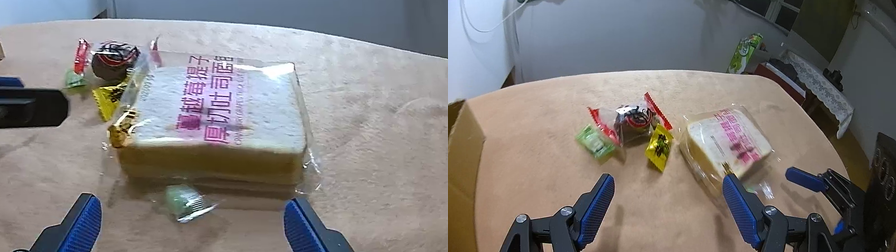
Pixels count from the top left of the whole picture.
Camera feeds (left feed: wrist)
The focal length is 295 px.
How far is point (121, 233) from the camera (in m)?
0.14
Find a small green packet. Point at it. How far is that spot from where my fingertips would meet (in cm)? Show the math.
Where the fingertips would meet: at (192, 203), depth: about 12.9 cm
Small green packet: at (186, 201), depth: about 14.6 cm
Ahead = object depth - fingertip depth = 14.6 - 12.9 = 1.7 cm
Right of the fingertips: about -0.3 cm
Down from the fingertips: about 0.3 cm
Distance = sqrt(ahead^2 + right^2 + down^2) = sqrt(1.7^2 + (-0.3)^2 + 0.3^2) = 1.8 cm
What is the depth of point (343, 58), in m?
0.27
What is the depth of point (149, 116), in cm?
16.2
